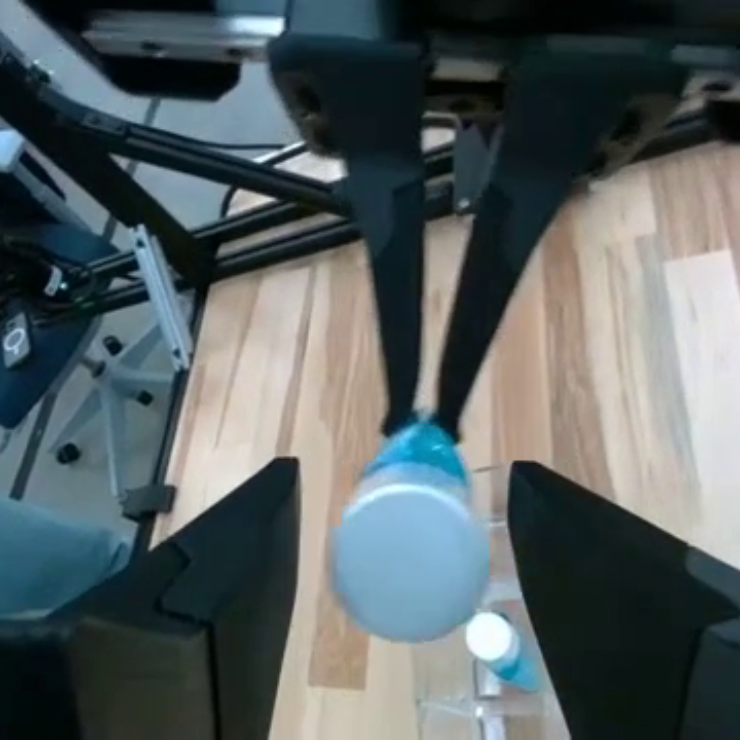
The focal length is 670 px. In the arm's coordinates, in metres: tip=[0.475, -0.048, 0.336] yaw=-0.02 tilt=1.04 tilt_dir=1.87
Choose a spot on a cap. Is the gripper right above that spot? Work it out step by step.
Cap: at (408, 553)
Spot straight below the gripper: (406, 484)
Offset right in the picture: about 0.005 m
Offset up in the picture: about -0.017 m
Picture right, in the arm's axes = (cos(yaw), sin(yaw)) = (cos(-0.02), sin(-0.02)) = (1.000, -0.020)
Picture up, in the arm's axes = (-sin(yaw), cos(yaw)) = (0.020, 1.000)
Move = offset right * picture right + offset up * picture up = 0.005 * (1.000, -0.020) + (-0.017) * (0.020, 1.000) = (0.005, -0.017) m
New position = tip + move = (0.475, -0.048) + (0.005, -0.017) = (0.480, -0.065) m
Length of the move = sqrt(0.005^2 + (-0.017)^2) = 0.018 m
Lined up (within 0.02 m)? 0.018 < 0.02, so yes
